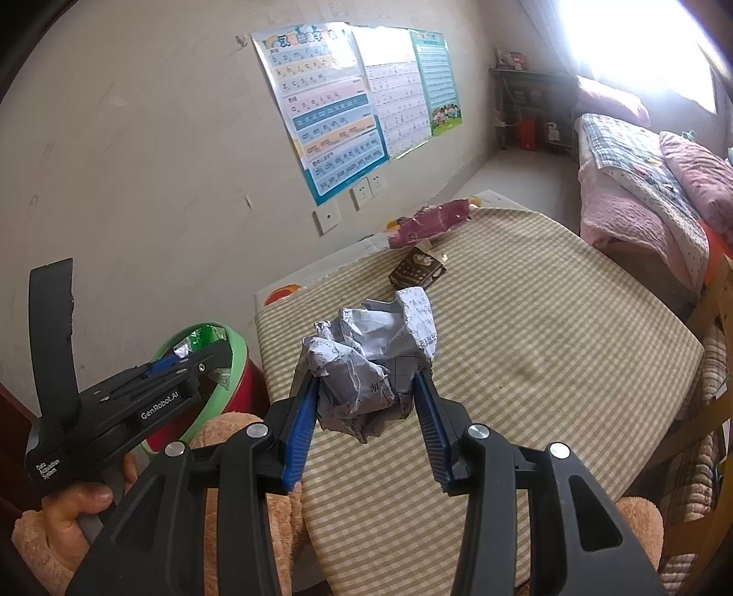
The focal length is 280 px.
**Question:** Work out whether the point at (521,343) or the crumpled paper ball at (376,358) is the more distant one.
[A] the crumpled paper ball at (376,358) [B] the point at (521,343)
**Answer:** B

**Question:** the camera and the point at (590,351) more than 14cm apart?
[A] Yes [B] No
**Answer:** A

**Question:** how far apart the crumpled paper ball at (376,358) and the point at (314,378)
[A] 5.5cm [B] 2.5cm [C] 11.8cm
**Answer:** B

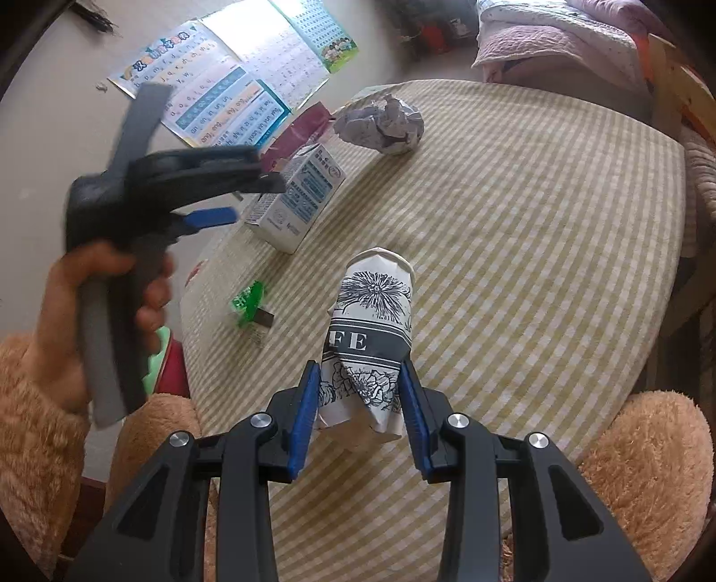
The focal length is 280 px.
**Question:** Work out whether the point at (251,445) or the crushed paper cup at (371,349) is the more distant one.
[A] the point at (251,445) [B] the crushed paper cup at (371,349)
**Answer:** B

**Question:** the camera and the point at (188,237) more than 200cm apart?
[A] No [B] Yes
**Answer:** A

**Question:** how far apart the crushed paper cup at (371,349) and the point at (189,138)
[A] 41.9cm [B] 83.0cm
**Answer:** B

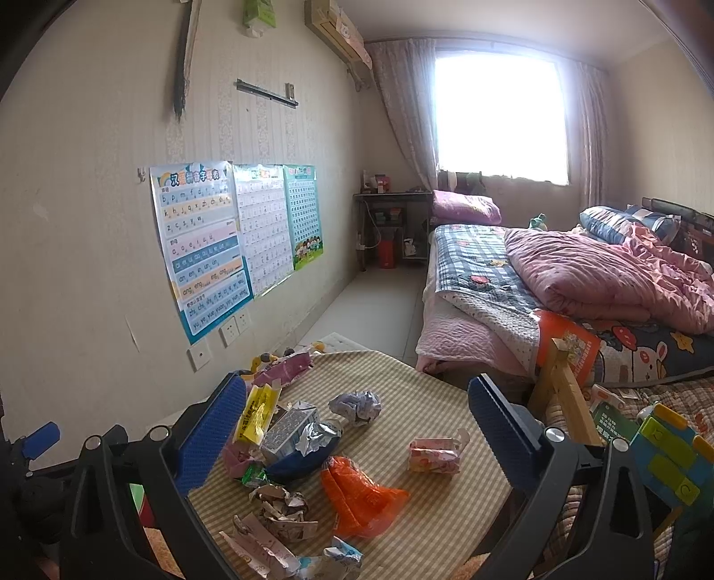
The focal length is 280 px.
**Question:** Work out whether the orange wrapper at (357,495) or the pink-and-white wrapper at (435,453) is the more distant one.
[A] the orange wrapper [B] the pink-and-white wrapper
**Answer:** B

**Question:** the camera and the point at (337,176) more than 100cm apart?
[A] Yes [B] No
**Answer:** A

**Question:** how far apart the pink-and-white wrapper at (435,453) and the crumpled grey-blue ball at (357,405)
[A] 14.3cm [B] 8.4cm
**Answer:** A

